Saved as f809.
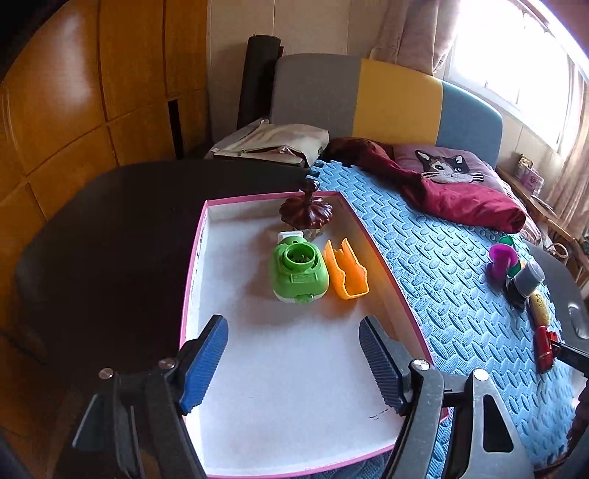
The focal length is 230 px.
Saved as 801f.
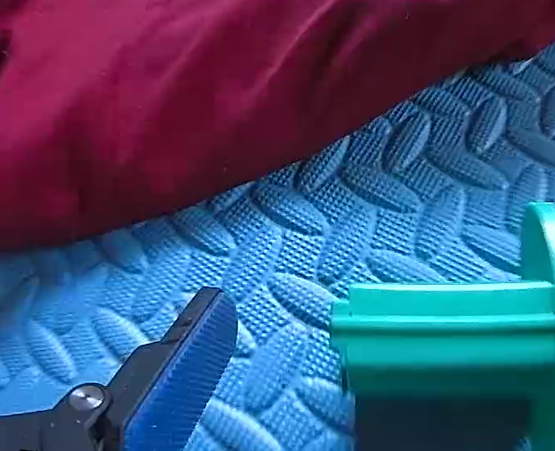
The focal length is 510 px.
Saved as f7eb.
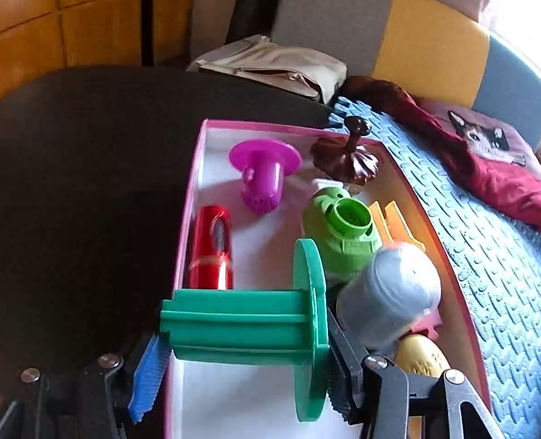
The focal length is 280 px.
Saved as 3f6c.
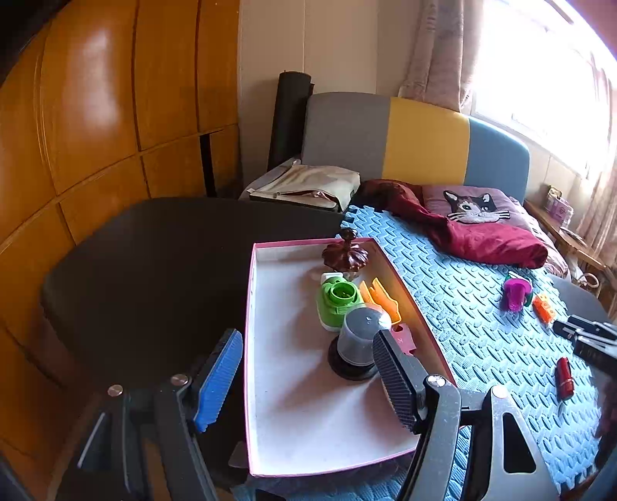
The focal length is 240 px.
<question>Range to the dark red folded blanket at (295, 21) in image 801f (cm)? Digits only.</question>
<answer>16.4</answer>
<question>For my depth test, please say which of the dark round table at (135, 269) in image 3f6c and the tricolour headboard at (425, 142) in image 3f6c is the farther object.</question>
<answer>tricolour headboard</answer>
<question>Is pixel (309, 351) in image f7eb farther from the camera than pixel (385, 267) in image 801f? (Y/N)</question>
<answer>N</answer>
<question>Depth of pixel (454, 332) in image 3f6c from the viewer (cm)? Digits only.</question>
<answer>25.5</answer>
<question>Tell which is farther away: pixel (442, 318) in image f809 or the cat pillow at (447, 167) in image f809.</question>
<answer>cat pillow at (447, 167) in image f809</answer>
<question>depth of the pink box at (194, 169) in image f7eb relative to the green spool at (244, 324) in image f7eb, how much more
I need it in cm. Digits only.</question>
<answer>10.0</answer>
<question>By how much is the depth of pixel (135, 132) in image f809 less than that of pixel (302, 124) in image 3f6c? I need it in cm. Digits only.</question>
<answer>34.4</answer>
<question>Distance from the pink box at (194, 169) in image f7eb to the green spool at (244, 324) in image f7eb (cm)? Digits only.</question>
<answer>13.1</answer>
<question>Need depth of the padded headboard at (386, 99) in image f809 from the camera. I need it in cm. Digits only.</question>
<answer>70.9</answer>
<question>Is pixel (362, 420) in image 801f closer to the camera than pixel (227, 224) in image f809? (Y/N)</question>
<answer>Y</answer>
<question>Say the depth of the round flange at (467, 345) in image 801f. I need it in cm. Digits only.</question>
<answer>10.5</answer>
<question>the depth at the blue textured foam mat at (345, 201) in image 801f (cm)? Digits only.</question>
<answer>16.8</answer>
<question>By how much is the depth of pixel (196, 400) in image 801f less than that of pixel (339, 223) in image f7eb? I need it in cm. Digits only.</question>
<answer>6.2</answer>
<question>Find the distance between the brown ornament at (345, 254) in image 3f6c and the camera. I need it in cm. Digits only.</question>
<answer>31.1</answer>
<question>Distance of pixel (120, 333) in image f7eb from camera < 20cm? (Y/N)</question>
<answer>Y</answer>
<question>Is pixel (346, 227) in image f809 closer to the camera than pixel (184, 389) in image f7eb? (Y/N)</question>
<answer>N</answer>
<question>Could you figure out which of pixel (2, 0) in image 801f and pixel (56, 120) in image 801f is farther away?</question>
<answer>pixel (2, 0) in image 801f</answer>
